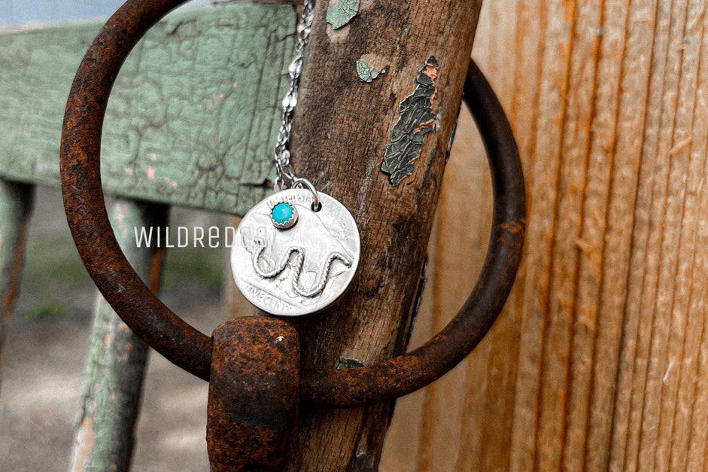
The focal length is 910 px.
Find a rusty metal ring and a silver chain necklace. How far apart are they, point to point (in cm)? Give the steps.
Rusty metal ring: pixel (153, 308), depth ≈ 16.5 cm
Silver chain necklace: pixel (293, 222), depth ≈ 17.9 cm
Difference across the image ≈ 2.9 cm
Depth difference = 17.9 − 16.5 = 1.4 cm
Total distance = √(difference across the image² + depth difference²) = √(2.9² + 1.4²) = 3.2 cm
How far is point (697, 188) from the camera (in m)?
0.224
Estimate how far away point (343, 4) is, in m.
0.183
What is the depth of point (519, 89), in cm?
25.7
